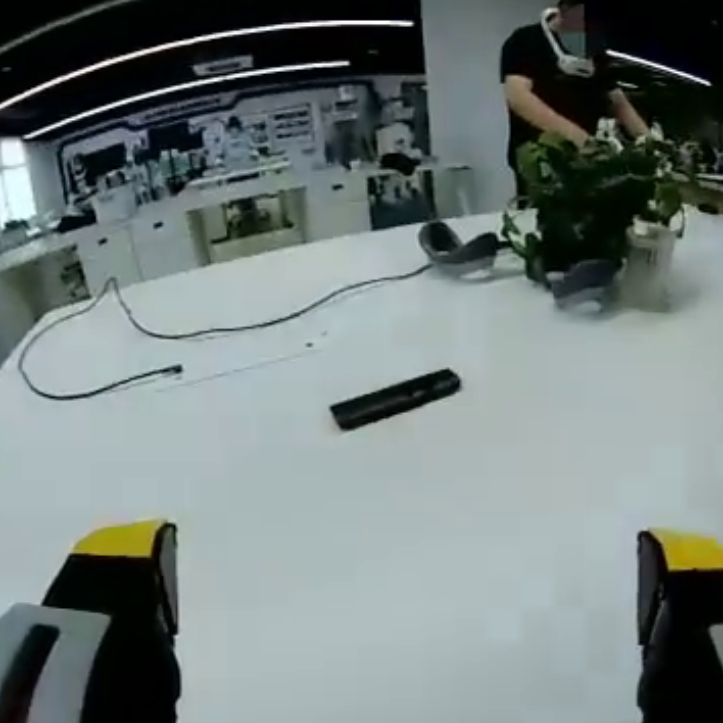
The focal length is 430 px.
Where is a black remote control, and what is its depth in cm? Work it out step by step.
Pixel: (395, 397)
Edges: (334, 420), (460, 379)
Apparent size = √((460 − 334)² + (420 − 379)²) = 133 px
True size ≈ 14.9 cm
Distance from the camera = focal length × true size / apparent size = 430 × 14.9 / 133 = 48.2 cm
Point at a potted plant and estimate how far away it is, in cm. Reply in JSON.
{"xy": [597, 199], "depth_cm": 63.4}
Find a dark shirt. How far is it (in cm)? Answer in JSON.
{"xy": [558, 78], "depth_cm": 148.9}
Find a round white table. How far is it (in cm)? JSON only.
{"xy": [554, 489], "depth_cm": 34.0}
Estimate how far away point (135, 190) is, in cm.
233.8
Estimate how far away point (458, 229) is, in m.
1.156
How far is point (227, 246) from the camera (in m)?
2.989
